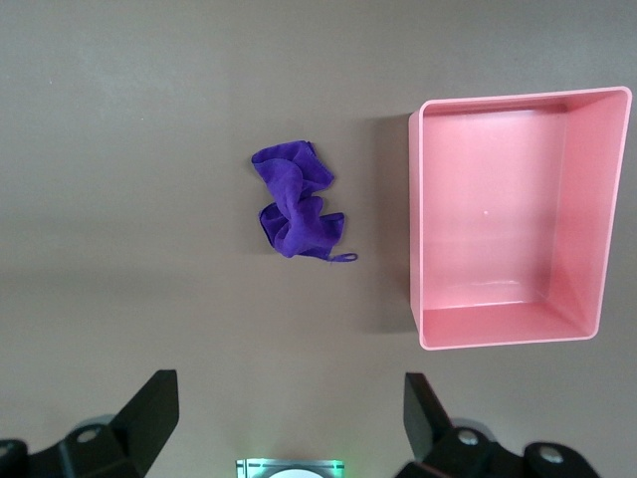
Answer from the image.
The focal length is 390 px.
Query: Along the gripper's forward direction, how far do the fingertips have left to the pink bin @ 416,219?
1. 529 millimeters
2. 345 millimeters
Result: 2
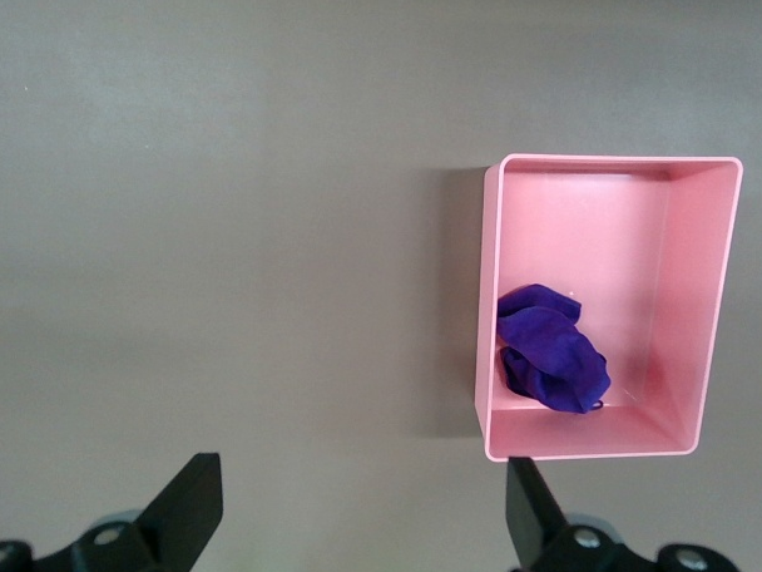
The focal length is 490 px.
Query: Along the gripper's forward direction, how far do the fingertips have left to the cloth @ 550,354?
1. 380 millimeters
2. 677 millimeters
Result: 1
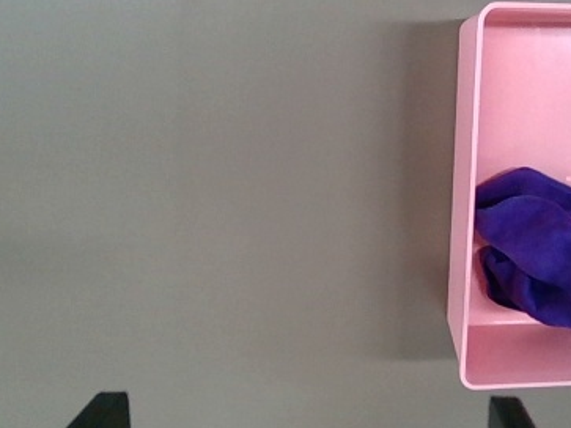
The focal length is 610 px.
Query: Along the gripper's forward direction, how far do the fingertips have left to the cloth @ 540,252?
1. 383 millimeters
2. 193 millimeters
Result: 1
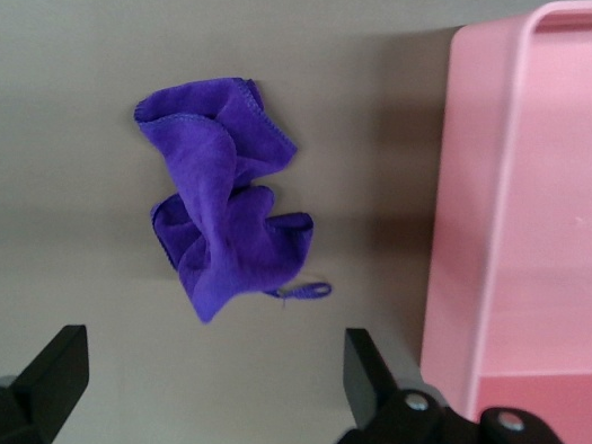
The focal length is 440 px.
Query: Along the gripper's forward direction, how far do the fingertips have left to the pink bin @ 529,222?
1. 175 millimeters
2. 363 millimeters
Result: 1
